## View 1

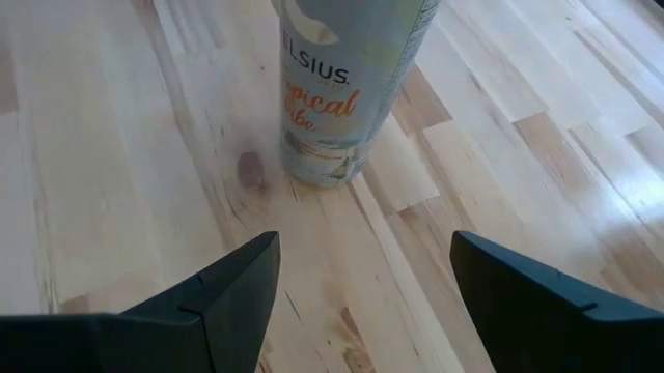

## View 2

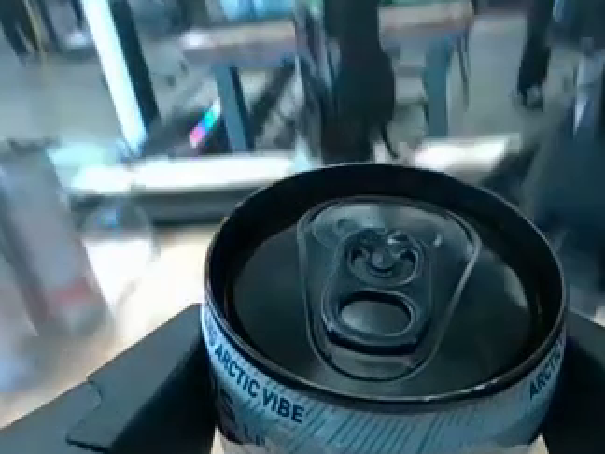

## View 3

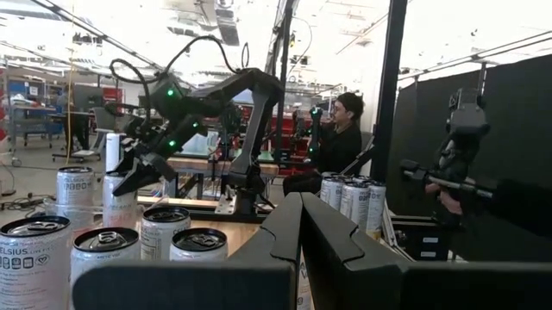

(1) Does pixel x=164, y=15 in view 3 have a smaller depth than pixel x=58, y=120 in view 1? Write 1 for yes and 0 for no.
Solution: 0
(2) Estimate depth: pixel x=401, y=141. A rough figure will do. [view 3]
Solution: 333 centimeters
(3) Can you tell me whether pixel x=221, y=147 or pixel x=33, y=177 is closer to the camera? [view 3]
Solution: pixel x=221, y=147
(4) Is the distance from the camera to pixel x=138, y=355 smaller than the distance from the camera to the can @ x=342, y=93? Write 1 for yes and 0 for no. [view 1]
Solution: 1
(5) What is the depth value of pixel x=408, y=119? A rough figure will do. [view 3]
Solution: 326 centimeters
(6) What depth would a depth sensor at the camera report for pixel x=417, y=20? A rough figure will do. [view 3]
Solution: 345 centimeters
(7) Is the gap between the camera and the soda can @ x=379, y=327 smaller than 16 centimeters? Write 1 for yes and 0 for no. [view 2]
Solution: 1
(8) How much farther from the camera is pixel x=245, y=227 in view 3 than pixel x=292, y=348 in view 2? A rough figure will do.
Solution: 64 centimeters
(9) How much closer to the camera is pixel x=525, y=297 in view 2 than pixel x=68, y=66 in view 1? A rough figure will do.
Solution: 13 centimeters
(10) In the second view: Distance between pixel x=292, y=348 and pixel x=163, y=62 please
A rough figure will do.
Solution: 397 centimeters
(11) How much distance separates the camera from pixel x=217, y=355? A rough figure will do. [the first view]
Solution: 6 centimeters
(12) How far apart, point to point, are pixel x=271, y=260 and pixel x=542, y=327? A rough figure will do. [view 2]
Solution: 4 centimeters
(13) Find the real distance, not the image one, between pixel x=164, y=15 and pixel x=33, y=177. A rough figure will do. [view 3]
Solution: 296 centimeters
